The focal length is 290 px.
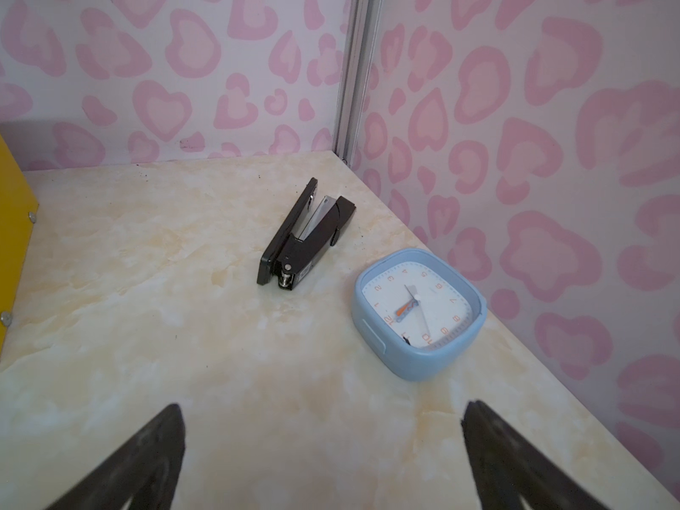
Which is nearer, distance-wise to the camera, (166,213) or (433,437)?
(433,437)

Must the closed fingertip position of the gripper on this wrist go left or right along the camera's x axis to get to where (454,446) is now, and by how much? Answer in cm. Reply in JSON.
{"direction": "right", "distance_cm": 8.4}

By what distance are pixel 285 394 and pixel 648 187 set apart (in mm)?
312

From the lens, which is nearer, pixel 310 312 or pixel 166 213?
pixel 310 312

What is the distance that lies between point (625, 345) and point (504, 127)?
21.9 cm

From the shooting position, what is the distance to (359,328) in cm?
24.2

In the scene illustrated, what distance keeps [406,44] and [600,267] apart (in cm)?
34.6

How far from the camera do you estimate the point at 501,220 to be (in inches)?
13.23

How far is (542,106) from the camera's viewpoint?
28.4cm

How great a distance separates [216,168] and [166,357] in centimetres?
28.8

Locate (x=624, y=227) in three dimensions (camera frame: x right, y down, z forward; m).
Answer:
(0.233, -0.021, 0.250)

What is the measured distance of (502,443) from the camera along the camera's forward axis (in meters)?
0.077

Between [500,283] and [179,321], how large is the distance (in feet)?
1.131

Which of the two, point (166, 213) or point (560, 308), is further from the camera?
point (166, 213)

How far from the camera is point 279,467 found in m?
0.167

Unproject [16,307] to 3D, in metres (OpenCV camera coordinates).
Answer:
(-0.252, 0.038, 0.207)

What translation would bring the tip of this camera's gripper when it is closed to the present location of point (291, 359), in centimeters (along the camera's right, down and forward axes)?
(-3.1, 2.6, 12.6)

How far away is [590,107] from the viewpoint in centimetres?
25.5

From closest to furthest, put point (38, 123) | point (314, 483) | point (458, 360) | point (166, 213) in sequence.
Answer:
point (314, 483) < point (458, 360) < point (166, 213) < point (38, 123)

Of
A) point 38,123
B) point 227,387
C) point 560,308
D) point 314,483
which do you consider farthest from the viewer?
point 38,123

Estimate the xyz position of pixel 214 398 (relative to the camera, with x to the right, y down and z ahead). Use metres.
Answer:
(-0.085, 0.091, 0.188)

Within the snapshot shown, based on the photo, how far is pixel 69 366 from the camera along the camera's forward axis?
0.609ft

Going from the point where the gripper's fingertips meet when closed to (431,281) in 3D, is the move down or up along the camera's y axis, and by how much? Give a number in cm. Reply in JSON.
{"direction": "up", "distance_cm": 2.9}

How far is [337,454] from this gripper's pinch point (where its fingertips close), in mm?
109

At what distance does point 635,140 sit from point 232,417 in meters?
0.355

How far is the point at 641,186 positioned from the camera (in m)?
0.238

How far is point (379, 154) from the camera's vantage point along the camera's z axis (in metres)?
0.494
